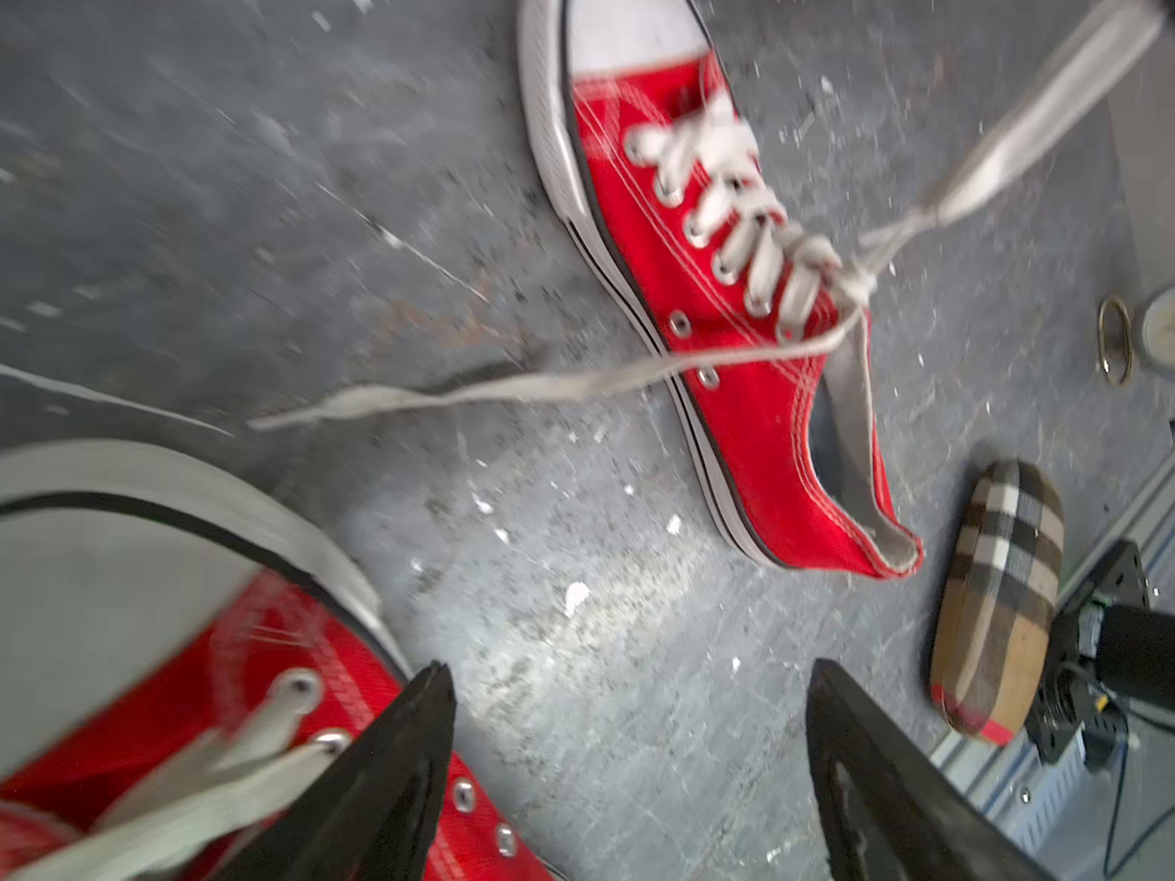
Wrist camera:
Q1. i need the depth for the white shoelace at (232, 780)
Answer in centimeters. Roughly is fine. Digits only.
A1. 11

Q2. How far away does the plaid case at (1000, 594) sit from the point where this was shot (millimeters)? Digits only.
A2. 287

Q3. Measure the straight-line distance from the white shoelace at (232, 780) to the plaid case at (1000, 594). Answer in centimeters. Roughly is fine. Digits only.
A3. 35

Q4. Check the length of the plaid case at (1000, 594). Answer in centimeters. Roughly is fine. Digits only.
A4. 15

